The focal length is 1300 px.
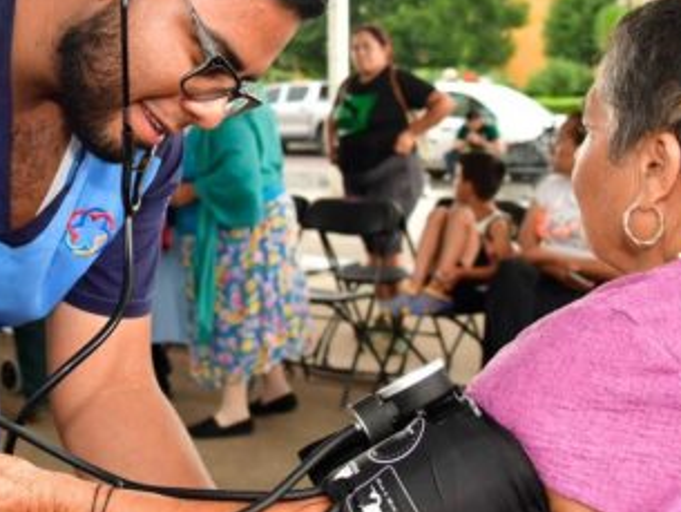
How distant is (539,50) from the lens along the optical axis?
37.2 meters

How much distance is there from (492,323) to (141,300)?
317 centimetres

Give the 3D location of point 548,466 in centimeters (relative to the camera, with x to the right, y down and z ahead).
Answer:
(16, 16, 104)

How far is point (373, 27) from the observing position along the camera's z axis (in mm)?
5892

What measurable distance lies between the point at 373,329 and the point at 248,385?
982 millimetres

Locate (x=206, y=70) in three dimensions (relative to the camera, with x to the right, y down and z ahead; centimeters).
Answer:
(-13, -17, 122)

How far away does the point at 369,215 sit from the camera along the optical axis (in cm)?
535

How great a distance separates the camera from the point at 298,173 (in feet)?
45.9

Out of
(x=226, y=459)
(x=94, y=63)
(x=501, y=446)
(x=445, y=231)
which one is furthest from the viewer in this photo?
(x=445, y=231)

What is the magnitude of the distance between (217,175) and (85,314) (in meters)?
2.79

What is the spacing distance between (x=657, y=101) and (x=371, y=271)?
438cm

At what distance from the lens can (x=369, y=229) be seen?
17.5 ft

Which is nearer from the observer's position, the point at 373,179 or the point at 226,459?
the point at 226,459

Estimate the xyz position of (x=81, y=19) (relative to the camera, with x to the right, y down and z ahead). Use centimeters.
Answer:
(-25, -23, 122)

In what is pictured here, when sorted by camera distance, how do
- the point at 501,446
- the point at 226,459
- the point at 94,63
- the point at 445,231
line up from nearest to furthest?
1. the point at 501,446
2. the point at 94,63
3. the point at 226,459
4. the point at 445,231

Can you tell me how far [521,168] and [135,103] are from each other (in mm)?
12204

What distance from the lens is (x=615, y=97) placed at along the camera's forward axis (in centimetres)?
118

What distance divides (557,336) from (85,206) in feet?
1.81

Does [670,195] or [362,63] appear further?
[362,63]

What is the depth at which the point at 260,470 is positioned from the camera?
416 centimetres

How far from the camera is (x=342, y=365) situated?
18.9 feet

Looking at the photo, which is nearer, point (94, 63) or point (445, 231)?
point (94, 63)

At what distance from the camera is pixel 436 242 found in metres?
5.30
